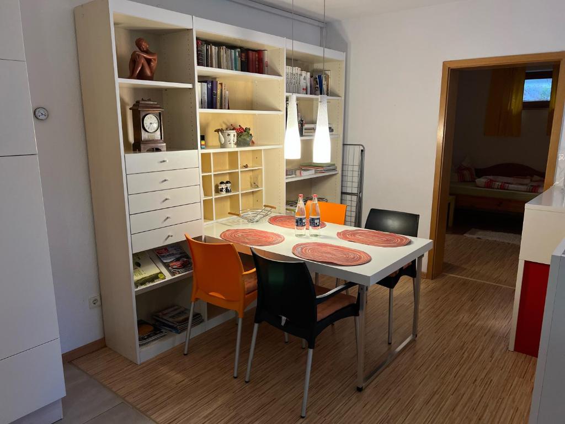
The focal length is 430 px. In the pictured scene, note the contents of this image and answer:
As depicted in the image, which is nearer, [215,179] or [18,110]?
[18,110]

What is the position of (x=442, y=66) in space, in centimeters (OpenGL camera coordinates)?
(149, 136, -399)

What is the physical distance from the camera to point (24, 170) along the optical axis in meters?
2.04

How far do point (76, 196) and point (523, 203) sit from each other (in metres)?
6.00

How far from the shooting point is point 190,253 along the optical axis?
3.20 meters

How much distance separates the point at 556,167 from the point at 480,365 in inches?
71.6

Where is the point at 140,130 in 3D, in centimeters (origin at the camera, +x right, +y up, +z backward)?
(-92, 53, -276)

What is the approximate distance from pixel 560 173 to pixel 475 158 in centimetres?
435

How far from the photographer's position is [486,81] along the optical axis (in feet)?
24.1

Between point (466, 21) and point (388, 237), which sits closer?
point (388, 237)

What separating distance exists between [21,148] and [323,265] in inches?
64.5

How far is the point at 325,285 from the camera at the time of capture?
4.04 metres

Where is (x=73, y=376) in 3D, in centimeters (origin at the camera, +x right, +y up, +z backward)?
(-132, -104, -270)

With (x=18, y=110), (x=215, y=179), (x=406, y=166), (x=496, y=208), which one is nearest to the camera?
(x=18, y=110)

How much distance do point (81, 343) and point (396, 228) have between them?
2396 millimetres

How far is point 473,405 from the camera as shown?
241 centimetres

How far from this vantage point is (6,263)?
2.03 metres

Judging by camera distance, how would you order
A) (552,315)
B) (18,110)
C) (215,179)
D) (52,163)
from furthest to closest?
(215,179), (52,163), (18,110), (552,315)

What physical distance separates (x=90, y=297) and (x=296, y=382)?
59.2 inches

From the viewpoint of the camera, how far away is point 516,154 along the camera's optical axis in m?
7.24

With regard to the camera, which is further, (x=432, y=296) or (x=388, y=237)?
(x=432, y=296)

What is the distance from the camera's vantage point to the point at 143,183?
8.81ft

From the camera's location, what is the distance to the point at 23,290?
2.10 m
